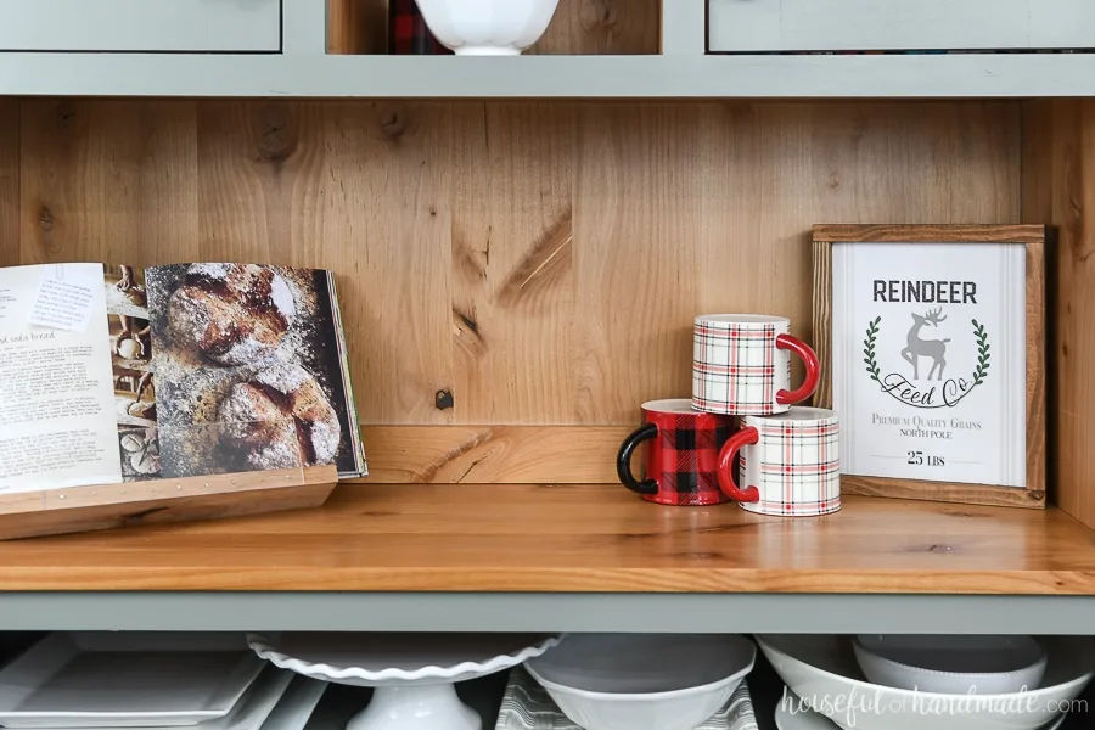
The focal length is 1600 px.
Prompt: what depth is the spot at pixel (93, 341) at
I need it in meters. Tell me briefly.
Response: The camera is 1.64 m from the spot at pixel (93, 341).

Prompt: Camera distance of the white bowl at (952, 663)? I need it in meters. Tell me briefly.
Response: I'd estimate 1.68 m.

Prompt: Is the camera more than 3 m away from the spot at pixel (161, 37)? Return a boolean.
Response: false

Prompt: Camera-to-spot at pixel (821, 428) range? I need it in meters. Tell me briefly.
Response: That's 1.68 m.

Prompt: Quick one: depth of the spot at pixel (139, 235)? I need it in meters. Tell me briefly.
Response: It's roughly 1.85 m from the lens.

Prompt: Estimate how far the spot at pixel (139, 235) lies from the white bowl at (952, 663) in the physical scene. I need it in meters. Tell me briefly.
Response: They're about 1.02 m apart.

